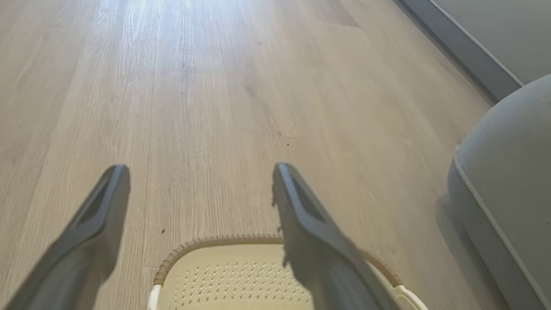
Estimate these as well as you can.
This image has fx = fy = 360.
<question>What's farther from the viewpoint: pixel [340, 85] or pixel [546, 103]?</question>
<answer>My answer is pixel [340, 85].</answer>
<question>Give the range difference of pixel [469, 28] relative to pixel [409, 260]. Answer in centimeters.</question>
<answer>56.5 centimeters.</answer>
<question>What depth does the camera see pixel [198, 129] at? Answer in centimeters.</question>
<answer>Close to 76.7 centimeters.</answer>
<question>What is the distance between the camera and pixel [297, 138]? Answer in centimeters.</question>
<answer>Estimated at 84.3 centimeters.</answer>
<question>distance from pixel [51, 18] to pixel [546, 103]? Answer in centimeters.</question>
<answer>Just about 110.2 centimeters.</answer>
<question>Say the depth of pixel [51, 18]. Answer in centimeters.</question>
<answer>Approximately 88.4 centimeters.</answer>
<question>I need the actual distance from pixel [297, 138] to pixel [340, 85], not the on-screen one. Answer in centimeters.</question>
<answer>They're about 29.9 centimeters apart.</answer>
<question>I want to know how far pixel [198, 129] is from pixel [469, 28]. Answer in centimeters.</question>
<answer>I'd say 101.3 centimeters.</answer>
